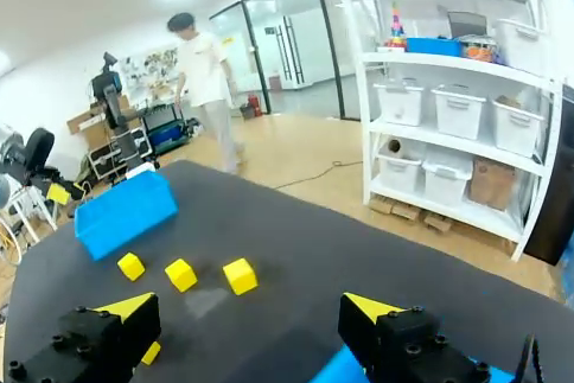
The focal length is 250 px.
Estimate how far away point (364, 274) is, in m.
0.290
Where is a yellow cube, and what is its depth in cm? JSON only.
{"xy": [241, 276], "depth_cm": 30.3}
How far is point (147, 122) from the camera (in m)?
3.423
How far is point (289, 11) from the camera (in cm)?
270.5
